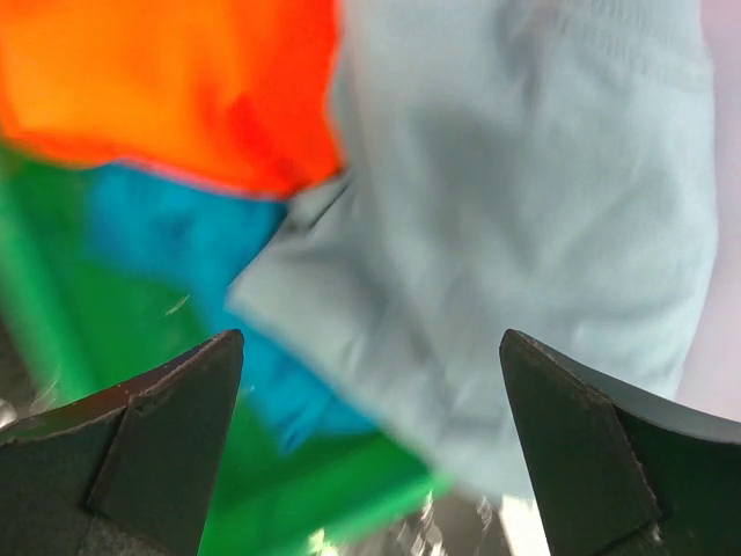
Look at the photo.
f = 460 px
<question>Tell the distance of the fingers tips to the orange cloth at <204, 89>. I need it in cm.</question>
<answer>Roughly 11.6 cm</answer>
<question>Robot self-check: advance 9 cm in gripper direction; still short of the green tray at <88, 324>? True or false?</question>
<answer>False</answer>
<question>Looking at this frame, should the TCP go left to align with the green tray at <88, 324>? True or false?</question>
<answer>True</answer>
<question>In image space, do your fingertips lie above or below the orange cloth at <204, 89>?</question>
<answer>Below</answer>
